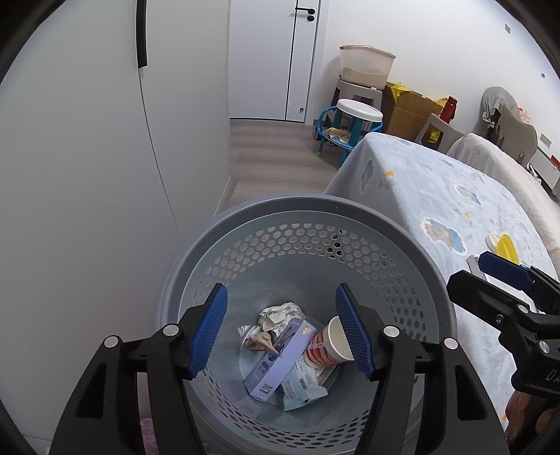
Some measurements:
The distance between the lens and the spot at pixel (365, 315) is 86 mm.
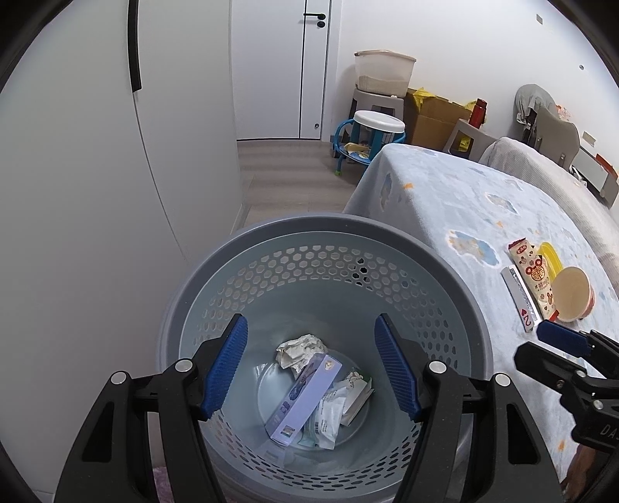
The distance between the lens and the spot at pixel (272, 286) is 280 mm.
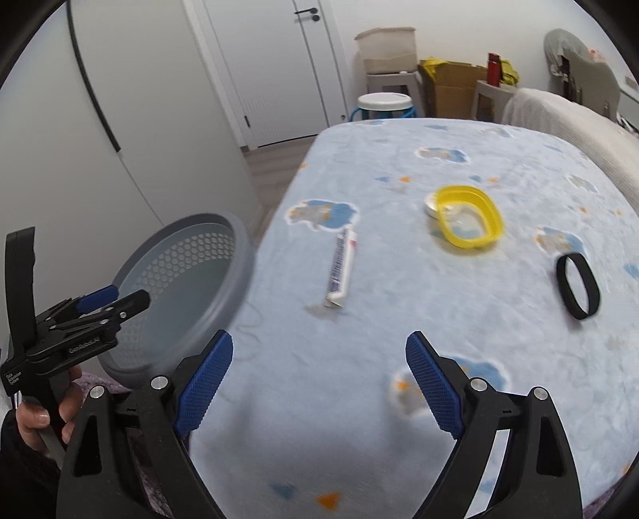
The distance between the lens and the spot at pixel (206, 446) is 137 mm.
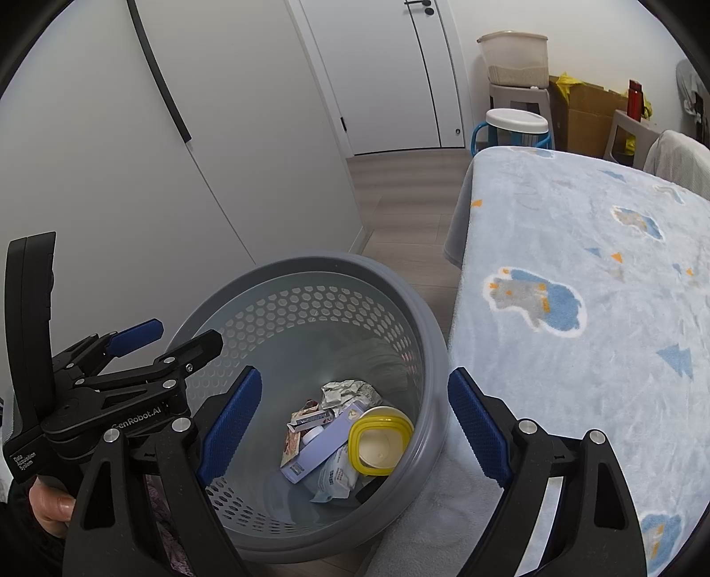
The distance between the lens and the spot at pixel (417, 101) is 1311 mm.
